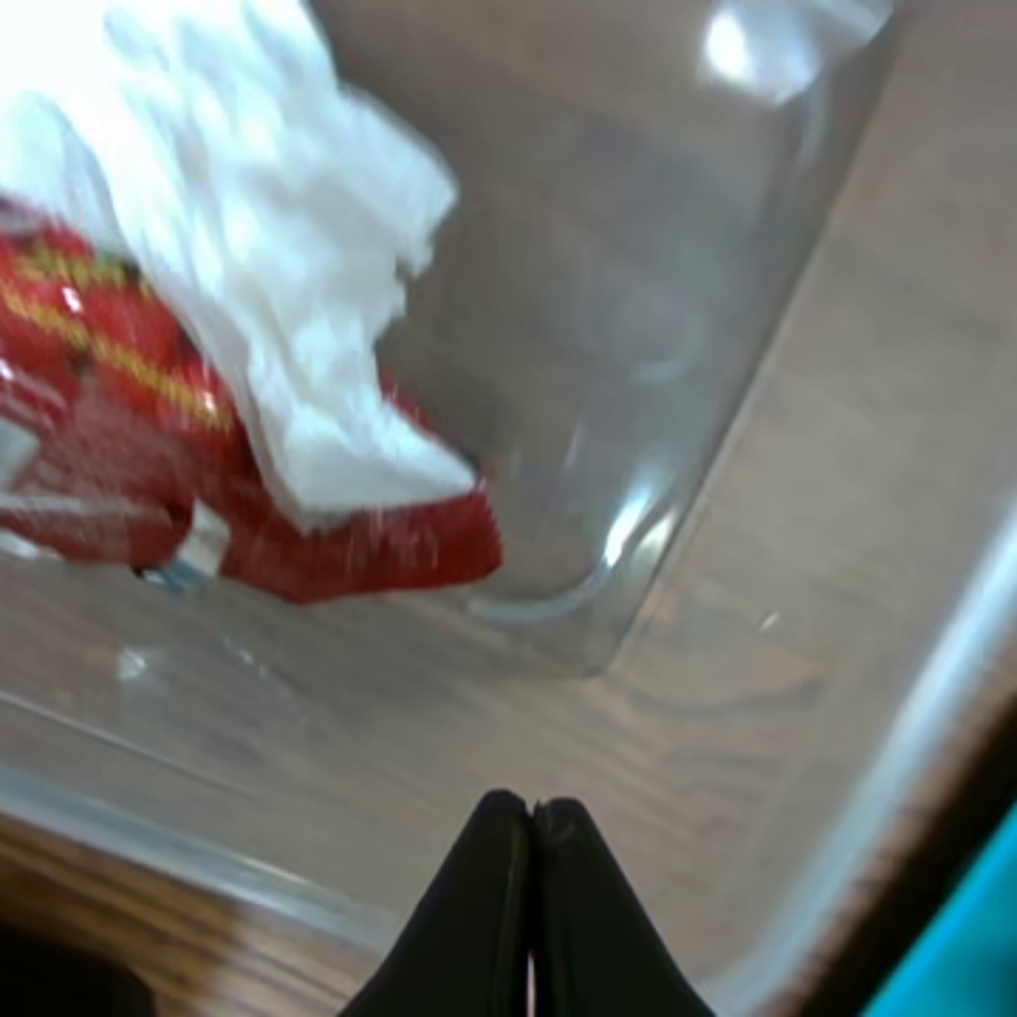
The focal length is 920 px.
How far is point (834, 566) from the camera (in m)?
0.212
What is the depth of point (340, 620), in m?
0.209
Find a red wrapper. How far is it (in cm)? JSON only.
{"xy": [1, 365], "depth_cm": 16.7}
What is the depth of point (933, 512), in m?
0.211
